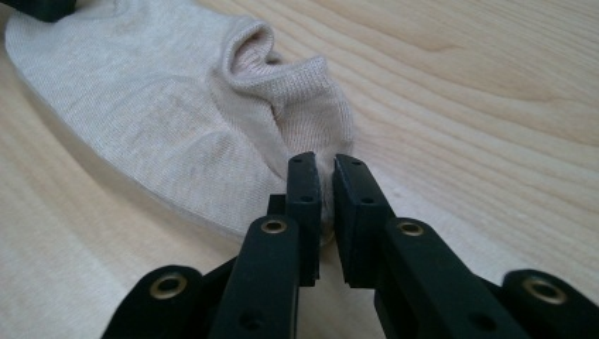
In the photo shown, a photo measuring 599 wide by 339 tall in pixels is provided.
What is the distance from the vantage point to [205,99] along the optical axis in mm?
123

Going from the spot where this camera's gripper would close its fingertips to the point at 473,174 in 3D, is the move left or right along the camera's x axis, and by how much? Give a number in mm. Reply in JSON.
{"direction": "right", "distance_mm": 61}

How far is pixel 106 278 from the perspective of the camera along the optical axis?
0.335ft

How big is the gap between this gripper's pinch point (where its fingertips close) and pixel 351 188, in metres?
0.032

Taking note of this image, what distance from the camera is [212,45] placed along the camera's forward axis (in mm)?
143

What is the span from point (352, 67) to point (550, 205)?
3.90 inches

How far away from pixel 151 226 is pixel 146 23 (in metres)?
0.114

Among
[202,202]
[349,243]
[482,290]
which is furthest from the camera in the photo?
[202,202]

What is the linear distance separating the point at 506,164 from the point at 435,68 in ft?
0.182

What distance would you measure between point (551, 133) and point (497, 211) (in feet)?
0.160

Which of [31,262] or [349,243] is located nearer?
[349,243]

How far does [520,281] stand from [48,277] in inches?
5.29

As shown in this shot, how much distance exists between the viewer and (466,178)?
0.121 meters

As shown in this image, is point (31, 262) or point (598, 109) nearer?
point (31, 262)

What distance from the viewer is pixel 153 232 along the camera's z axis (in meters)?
0.103

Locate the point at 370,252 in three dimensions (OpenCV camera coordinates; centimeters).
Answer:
(1.8, 2.0, 7.5)

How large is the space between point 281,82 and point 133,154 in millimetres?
57

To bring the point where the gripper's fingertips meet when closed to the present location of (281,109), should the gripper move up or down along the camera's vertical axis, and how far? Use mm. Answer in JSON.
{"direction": "up", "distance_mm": 29}

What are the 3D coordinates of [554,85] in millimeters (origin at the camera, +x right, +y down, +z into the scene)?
(120, -39, 144)

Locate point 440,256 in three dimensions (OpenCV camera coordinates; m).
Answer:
(0.028, 0.017, 0.060)

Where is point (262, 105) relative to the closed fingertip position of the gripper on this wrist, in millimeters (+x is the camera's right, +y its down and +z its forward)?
(-23, -31, 4)

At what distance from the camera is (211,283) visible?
6.2 centimetres

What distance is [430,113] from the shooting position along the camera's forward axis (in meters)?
0.135

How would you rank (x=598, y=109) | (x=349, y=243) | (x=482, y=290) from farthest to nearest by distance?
(x=598, y=109)
(x=349, y=243)
(x=482, y=290)

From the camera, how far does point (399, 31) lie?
159 mm

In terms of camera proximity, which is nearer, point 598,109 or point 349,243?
point 349,243

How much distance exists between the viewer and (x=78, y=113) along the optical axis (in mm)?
115
